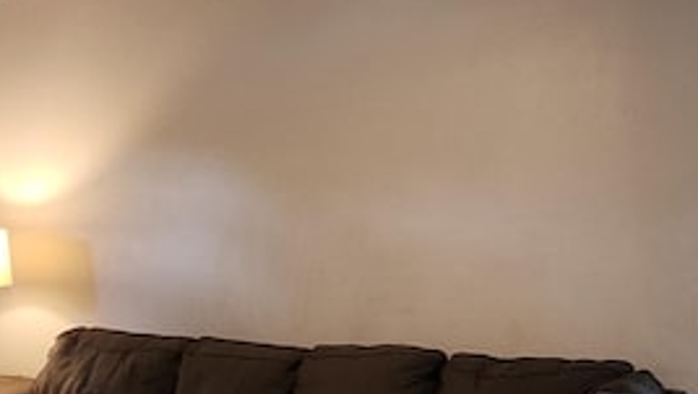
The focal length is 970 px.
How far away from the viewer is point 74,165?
4789 millimetres

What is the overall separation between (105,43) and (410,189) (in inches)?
67.0

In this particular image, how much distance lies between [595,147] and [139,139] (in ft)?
7.03

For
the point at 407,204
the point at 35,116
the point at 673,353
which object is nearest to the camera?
the point at 673,353

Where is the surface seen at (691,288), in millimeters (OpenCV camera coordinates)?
(1193, 321, 3269)

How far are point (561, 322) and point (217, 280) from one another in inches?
62.3

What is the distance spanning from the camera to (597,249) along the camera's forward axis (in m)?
3.46

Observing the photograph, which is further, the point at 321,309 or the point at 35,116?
the point at 35,116

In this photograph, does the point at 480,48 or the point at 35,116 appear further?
the point at 35,116

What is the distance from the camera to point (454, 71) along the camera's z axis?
379 centimetres

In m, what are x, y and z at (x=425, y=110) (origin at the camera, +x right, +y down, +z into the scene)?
(0.31, -0.34, 3.85)

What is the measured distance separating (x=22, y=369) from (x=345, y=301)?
1799 millimetres

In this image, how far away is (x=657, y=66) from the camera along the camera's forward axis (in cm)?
334

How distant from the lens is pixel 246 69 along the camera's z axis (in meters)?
4.31

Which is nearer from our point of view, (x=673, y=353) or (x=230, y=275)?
(x=673, y=353)

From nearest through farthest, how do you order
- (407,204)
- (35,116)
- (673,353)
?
(673,353) < (407,204) < (35,116)

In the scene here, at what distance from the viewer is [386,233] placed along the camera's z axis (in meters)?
3.94

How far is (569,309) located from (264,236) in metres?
1.39

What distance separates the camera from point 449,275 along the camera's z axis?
3794 mm

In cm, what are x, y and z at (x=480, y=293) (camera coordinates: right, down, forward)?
(51, 37, 372)

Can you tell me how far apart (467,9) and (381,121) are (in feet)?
1.87

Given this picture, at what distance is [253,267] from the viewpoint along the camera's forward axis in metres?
4.28

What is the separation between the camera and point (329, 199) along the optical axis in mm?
4084
